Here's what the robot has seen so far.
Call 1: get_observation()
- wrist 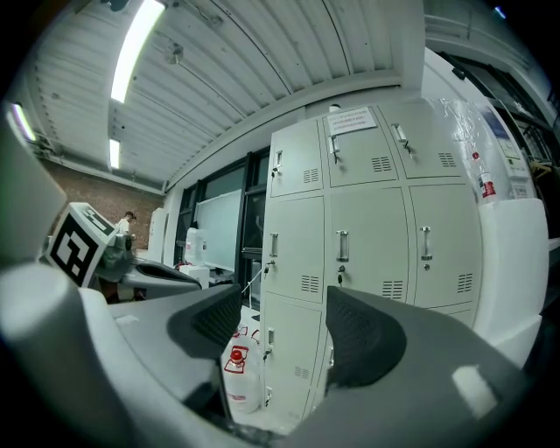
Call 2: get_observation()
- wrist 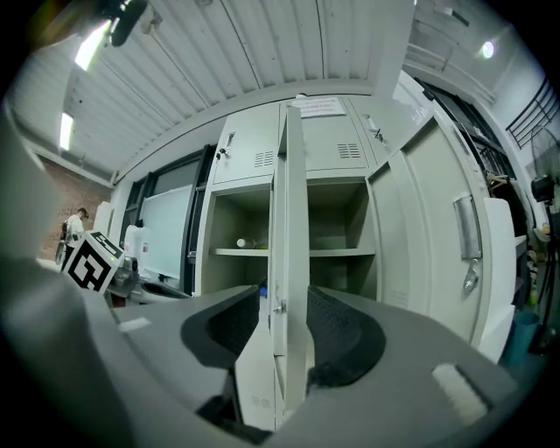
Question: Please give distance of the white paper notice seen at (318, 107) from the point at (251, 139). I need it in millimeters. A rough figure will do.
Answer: About 318 mm apart.

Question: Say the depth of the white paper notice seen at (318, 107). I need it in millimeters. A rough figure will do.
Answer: It's roughly 442 mm from the lens.

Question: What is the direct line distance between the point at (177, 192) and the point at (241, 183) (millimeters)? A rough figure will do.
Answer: Just about 1883 mm.

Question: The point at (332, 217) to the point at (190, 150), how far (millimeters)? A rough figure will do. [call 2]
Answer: Roughly 2261 mm.

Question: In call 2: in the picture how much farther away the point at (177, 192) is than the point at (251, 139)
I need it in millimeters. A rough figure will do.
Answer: Roughly 1163 mm.

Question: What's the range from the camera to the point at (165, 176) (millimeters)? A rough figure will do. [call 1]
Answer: Around 3011 mm.

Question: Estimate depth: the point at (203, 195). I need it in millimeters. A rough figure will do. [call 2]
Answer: About 1467 mm.

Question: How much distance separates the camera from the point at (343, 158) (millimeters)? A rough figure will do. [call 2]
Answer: Roughly 370 mm.

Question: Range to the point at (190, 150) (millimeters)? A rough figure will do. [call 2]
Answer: Maybe 1686 mm.

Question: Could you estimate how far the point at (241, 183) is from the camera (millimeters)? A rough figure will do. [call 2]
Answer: The point at (241, 183) sits about 430 mm away.

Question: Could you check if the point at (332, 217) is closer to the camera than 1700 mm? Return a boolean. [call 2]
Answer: True

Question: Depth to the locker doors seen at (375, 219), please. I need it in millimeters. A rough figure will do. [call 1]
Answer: Depth: 395 mm.

